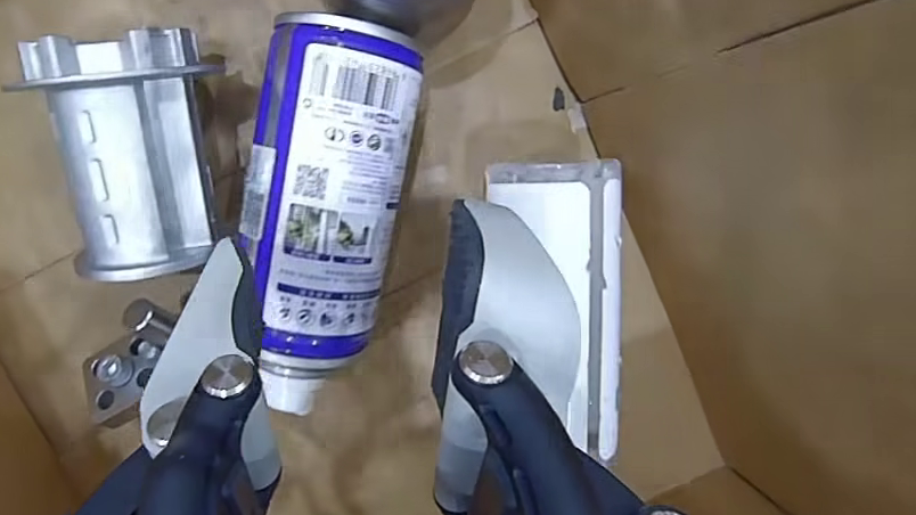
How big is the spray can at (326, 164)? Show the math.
True size ≈ 10.6 cm
Opposite edges: (281, 409), (354, 18)
Size in the image = √((354 - 281)² + (409 - 18)²) = 398 px
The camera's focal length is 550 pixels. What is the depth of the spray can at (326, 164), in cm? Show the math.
Distance from the camera = focal length × true size / size in the image = 550 × 10.6 / 398 = 14.6 cm
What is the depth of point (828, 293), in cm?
10.4
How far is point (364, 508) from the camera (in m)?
0.193
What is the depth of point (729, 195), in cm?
12.2
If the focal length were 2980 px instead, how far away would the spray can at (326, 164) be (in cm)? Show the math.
Distance from the camera = focal length × true size / size in the image = 2980 × 10.6 / 398 = 79.4 cm
